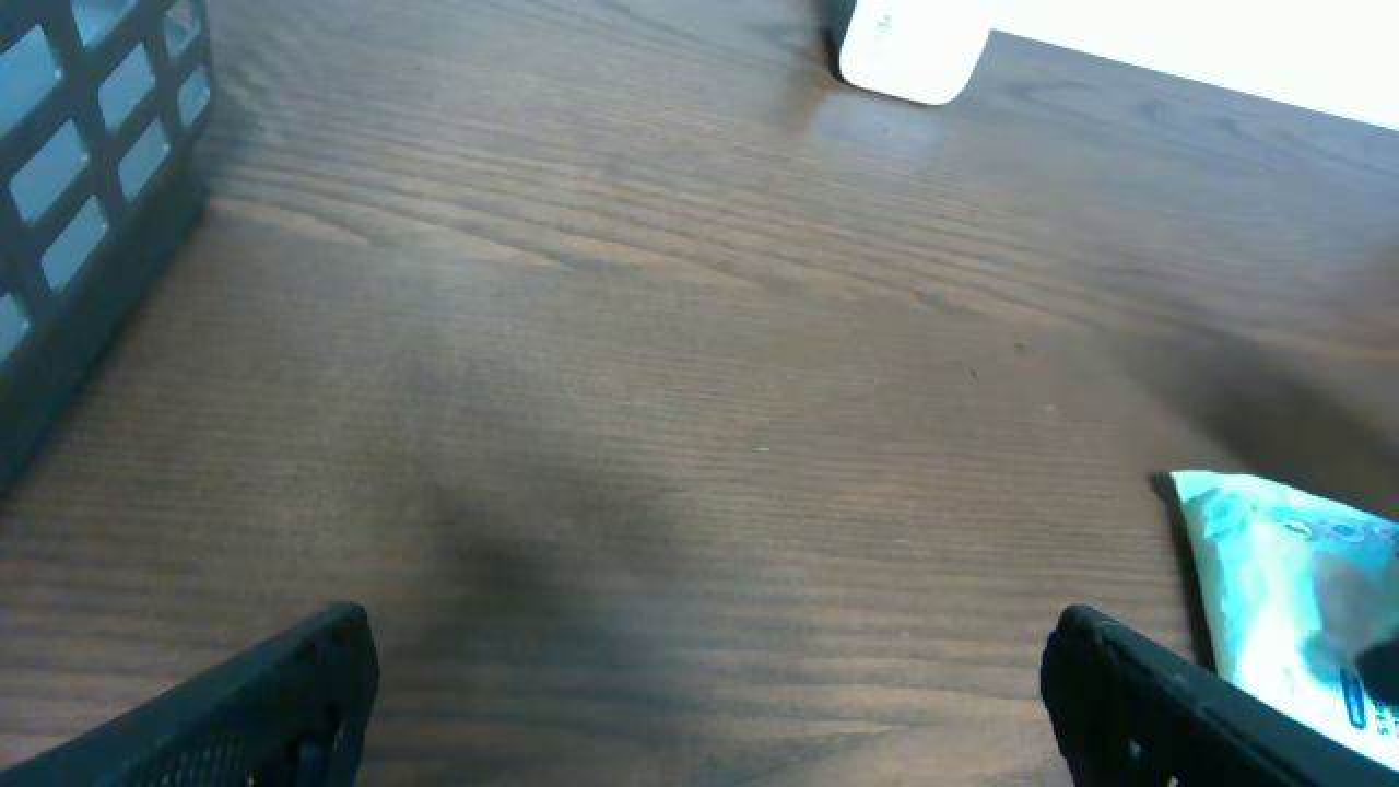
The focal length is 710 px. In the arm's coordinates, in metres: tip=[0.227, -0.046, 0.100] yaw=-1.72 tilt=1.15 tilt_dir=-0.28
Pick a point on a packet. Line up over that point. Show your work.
Packet: pixel (1290, 591)
Where the gripper would land: below the picture
Error right in the picture ≈ 0.242 m
Error up in the picture ≈ 0.071 m
Picture right, in the arm's axes = (cos(yaw), sin(yaw)) = (cos(-1.72), sin(-1.72)) = (-0.149, -0.989)
Picture up, in the arm's axes = (-sin(yaw), cos(yaw)) = (0.989, -0.149)
Move = error right × picture right + error up × picture up = 0.242 × (-0.149, -0.989) + 0.071 × (0.989, -0.149) = (0.034, -0.250) m
Goal = tip + move = (0.227, -0.046) + (0.034, -0.250) = (0.261, -0.296) m
Distance to move = √(0.034² + (-0.250)²) = 0.252 m
Lined up to begin with (within 0.02 m)? 0.252 ≥ 0.02, so no
